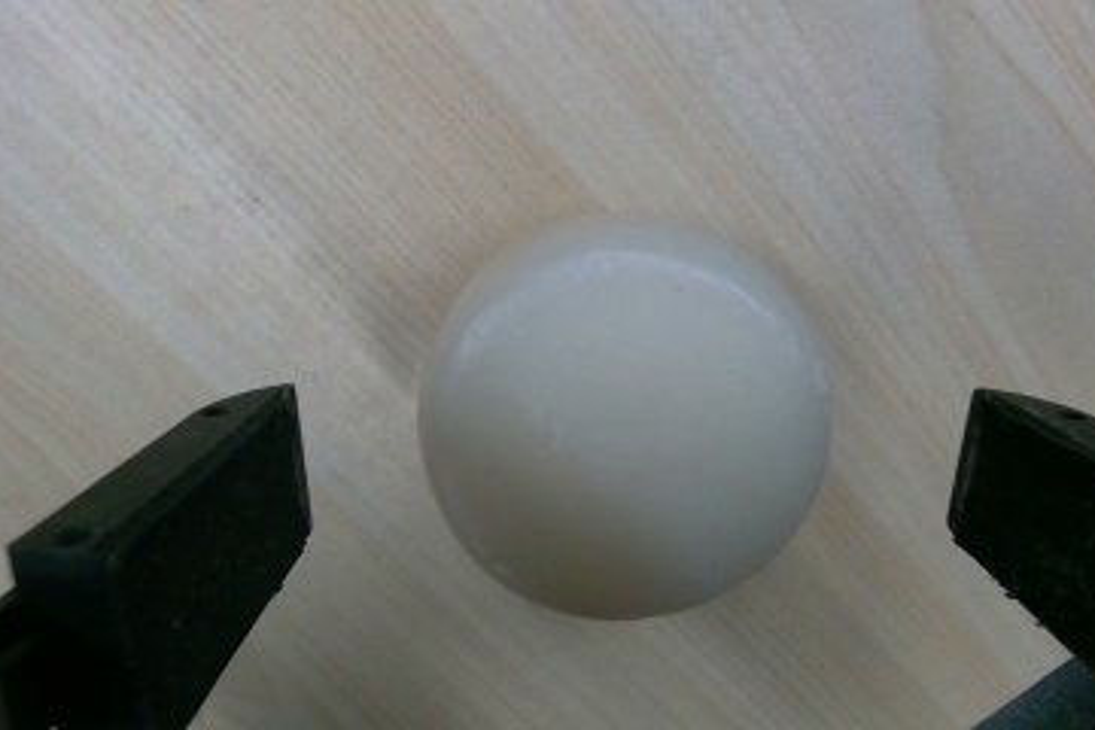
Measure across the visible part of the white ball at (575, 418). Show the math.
Real span: about 6.3 cm
Opposite edges: (421, 418), (828, 418)
Span in pixels = 828 - 421 = 407 px
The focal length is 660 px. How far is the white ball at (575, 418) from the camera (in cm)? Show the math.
Distance from the camera = focal length * real span / span in pixels = 660 * 6.3 / 407 = 10.2 cm
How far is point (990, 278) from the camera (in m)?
0.13
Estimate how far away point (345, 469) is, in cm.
14.0
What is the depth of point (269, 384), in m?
0.14
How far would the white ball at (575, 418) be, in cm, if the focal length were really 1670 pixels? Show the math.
Distance from the camera = focal length * real span / span in pixels = 1670 * 6.3 / 407 = 25.9 cm
